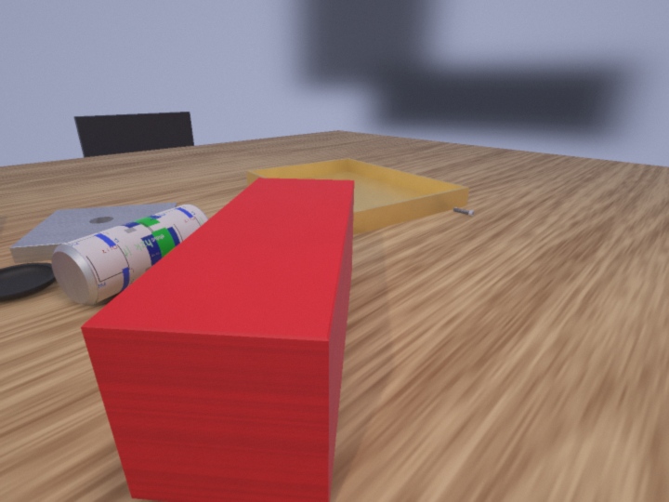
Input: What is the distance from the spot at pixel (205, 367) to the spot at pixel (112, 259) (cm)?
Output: approx. 22.0 centimeters
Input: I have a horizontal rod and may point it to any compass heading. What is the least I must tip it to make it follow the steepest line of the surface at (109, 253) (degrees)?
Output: approx. 51°
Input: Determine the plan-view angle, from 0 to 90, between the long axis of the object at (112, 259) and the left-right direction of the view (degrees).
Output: approx. 63°
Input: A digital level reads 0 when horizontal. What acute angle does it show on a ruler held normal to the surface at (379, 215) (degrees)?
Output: approx. 0°
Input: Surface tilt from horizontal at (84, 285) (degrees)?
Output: approx. 90°
